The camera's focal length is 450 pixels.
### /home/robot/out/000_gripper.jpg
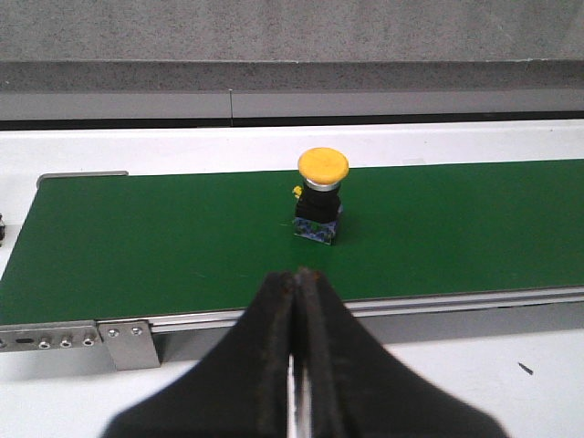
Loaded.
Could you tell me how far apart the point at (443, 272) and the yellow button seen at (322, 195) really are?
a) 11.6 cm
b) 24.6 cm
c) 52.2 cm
a) 11.6 cm
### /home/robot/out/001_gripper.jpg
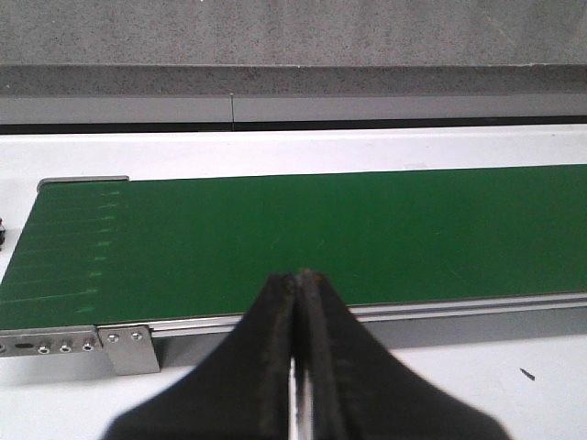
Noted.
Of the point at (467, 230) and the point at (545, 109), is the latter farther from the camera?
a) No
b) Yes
b) Yes
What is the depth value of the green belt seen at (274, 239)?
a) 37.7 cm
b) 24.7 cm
a) 37.7 cm
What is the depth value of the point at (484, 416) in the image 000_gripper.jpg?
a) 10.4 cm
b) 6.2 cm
b) 6.2 cm
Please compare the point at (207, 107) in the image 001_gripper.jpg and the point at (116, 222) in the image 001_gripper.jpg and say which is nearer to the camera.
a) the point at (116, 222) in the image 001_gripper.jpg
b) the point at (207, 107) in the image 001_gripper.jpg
a) the point at (116, 222) in the image 001_gripper.jpg
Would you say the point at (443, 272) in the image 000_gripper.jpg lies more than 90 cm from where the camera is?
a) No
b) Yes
a) No
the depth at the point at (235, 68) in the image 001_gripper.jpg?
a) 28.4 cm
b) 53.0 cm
b) 53.0 cm
